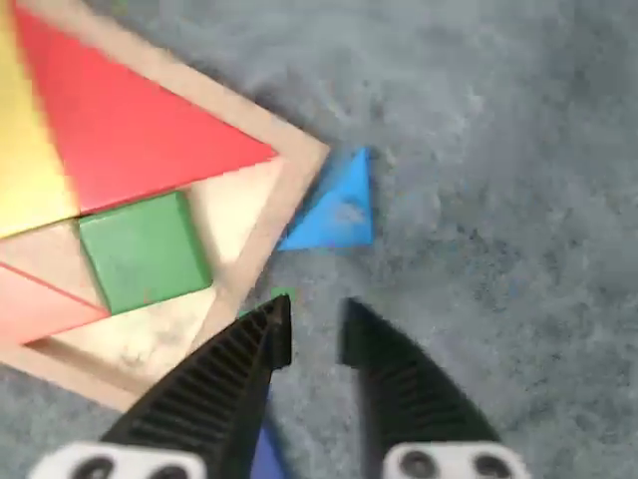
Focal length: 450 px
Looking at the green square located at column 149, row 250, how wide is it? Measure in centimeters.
3.6 cm
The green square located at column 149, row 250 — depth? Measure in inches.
6.1 in
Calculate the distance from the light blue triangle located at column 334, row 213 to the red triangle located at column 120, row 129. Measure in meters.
0.076 m
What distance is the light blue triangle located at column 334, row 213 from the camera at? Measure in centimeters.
16.1 cm
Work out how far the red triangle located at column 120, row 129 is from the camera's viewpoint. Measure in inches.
5.8 in
